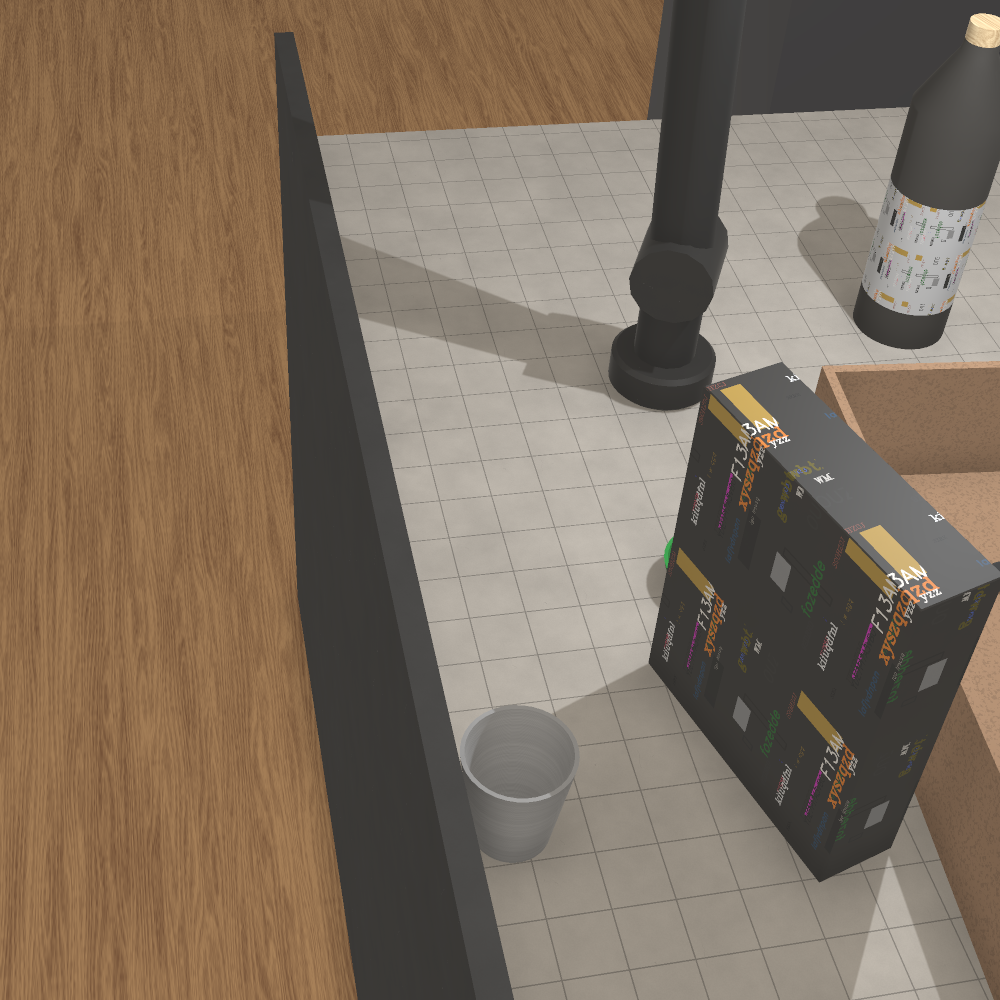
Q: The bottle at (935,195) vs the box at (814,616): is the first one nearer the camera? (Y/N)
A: N
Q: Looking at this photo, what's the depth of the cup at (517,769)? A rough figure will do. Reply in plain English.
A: 1.0 m.
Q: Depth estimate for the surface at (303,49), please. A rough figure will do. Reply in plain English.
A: Close to 3.4 m.
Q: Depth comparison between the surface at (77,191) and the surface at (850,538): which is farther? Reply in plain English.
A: The surface at (77,191) is farther.
